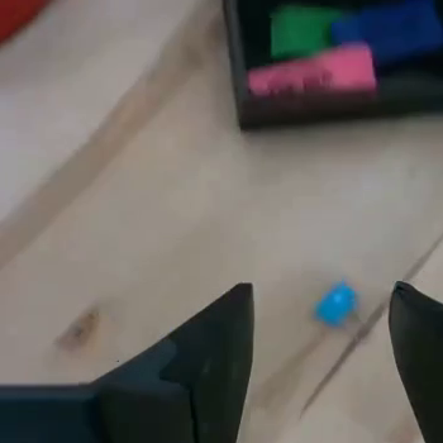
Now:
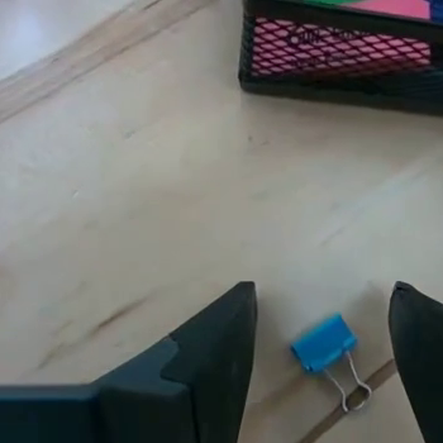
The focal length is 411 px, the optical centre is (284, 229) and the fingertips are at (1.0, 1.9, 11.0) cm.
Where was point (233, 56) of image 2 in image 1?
[227, 106]
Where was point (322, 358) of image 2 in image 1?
[336, 312]
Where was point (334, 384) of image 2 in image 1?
[347, 328]
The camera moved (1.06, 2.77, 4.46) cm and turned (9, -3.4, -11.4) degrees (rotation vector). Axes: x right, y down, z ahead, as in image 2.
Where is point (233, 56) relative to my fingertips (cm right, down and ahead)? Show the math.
Match in image 1: (227, 106)
Lens distortion: small
Without the rotation = (227, 106) rotated by (-9, 3.4, 11.4) degrees = (271, 168)
Shift in y = 168 - 56 = 112 px
Pixels from centre = 168 - 229 = -61 px
Depth = (focal length * move down - pixels from centre * move ahead) / shift = (411 * 2.77 - (-61) * 4.46) / 112 = (1138.47 - (-272.06)) / 112 = 1410.53 / 112 = 12.6 cm
Right of the camera = (x - centre x) * depth / focal length = (233 - 284) * 12.6 / 411 = -1.6 cm
Down from the camera = (y - centre y) * depth / focal length = (56 - 229) * 12.6 / 411 = -5.3 cm
Offset = (right, down, depth) - fingertips = (-1.6, -5.3, 12.6) - (1.0, 1.9, 11.0) = (-2.6, -7.2, 1.6) cm
Would closing now pinch that exact spot? no
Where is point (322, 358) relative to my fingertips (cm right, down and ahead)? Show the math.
Match in image 1: (336, 312)
Lens distortion: small
Without the rotation = (336, 312) rotated by (-9, 3.4, 11.4) degrees = (339, 394)
Shift in y = 394 - 358 = 36 px
Pixels from centre = 394 - 229 = 165 px
Depth = (focal length * move down - pixels from centre * move ahead) / shift = (411 * 2.77 - 165 * 4.46) / 36 = (1138.47 - 735.9) / 36 = 402.57 / 36 = 11.2 cm
Right of the camera = (x - centre x) * depth / focal length = (322 - 284) * 11.2 / 411 = 1.0 cm
Down from the camera = (y - centre y) * depth / focal length = (358 - 229) * 11.2 / 411 = 3.5 cm
Offset = (right, down, depth) - fingertips = (1.0, 3.5, 11.2) - (1.0, 1.9, 11.0) = (0.0, 1.6, 0.2) cm
Would closing now pinch that exact spot? maybe
